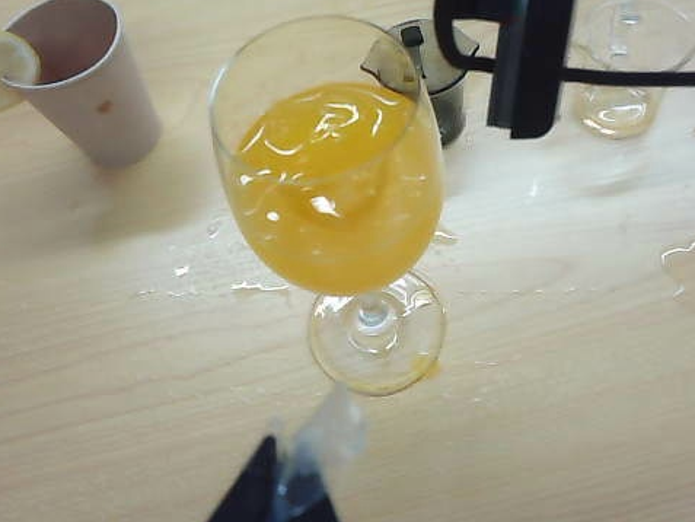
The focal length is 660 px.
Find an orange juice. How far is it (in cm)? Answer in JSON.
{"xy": [332, 185], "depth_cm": 19.7}
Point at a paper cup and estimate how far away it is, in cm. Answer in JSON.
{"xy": [91, 91], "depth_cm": 37.7}
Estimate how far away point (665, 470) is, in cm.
31.3
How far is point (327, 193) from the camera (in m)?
0.198
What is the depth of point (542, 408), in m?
0.334
